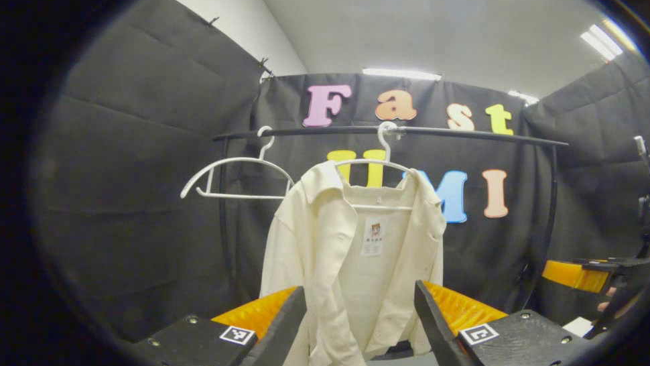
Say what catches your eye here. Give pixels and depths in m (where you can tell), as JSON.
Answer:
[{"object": "white hanger", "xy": [387, 147]}, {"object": "cream shirt", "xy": [356, 265], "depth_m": 0.427}]

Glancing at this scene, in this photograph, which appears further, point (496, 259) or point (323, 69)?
point (323, 69)

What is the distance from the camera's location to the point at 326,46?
8.206 feet

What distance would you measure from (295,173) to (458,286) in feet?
3.88

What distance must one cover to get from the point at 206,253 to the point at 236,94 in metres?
1.06

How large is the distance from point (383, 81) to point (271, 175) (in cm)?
97.8

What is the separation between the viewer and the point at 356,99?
1.25 metres

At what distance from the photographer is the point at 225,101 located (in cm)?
110.8

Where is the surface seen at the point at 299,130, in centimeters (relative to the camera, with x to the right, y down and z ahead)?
(-6.5, -14.3, 50.0)

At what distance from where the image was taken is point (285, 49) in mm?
2424

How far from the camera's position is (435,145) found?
0.99 metres

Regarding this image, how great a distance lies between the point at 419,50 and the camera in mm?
2150

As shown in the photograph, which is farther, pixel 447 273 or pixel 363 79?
pixel 363 79

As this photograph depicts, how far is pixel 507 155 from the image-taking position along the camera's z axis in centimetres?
83.8

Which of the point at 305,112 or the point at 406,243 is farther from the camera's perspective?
the point at 305,112

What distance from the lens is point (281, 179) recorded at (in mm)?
1148

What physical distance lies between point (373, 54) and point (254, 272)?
3170 millimetres

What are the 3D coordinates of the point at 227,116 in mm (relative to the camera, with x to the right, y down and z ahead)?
(-598, -437, 1135)
